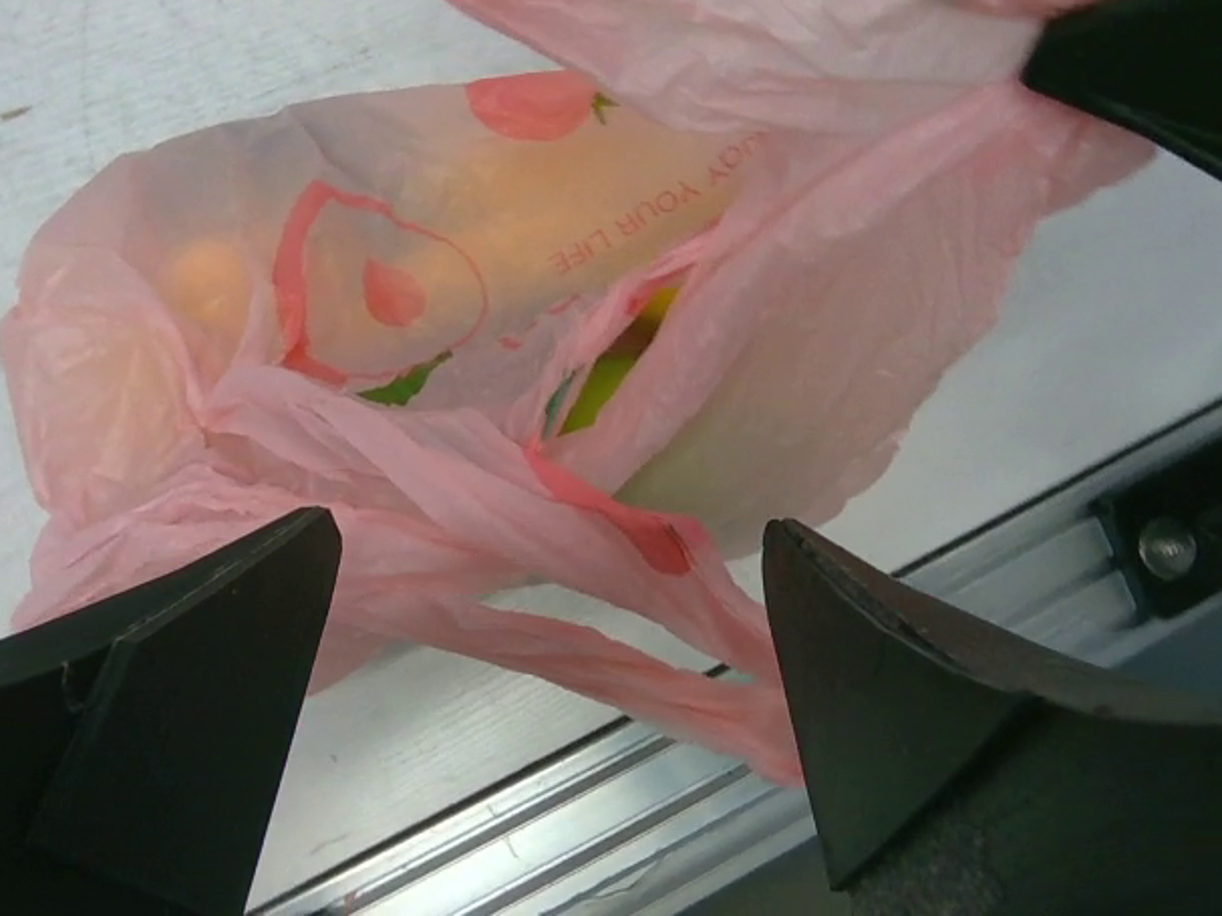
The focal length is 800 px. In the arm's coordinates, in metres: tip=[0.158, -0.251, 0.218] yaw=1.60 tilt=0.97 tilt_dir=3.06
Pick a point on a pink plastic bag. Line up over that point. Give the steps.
Pink plastic bag: pixel (826, 262)
Going straight down, the gripper lands at: (538, 530)
Gap right in the image: about 0.073 m
Gap up in the image: about 0.066 m
Image right, in the arm's axes = (cos(yaw), sin(yaw)) = (cos(1.60), sin(1.60)) = (-0.029, 1.000)
Image up, in the arm's axes = (-sin(yaw), cos(yaw)) = (-1.000, -0.029)
Move = gap right * image right + gap up * image up = 0.073 * (-0.029, 1.000) + 0.066 * (-1.000, -0.029) = (-0.068, 0.071) m
New position = tip + move = (0.158, -0.251) + (-0.068, 0.071) = (0.090, -0.180) m
Distance to move = sqrt((-0.068)^2 + 0.071^2) = 0.098 m
Lined up before moving (within 0.02 m)? 0.098 >= 0.02, so no
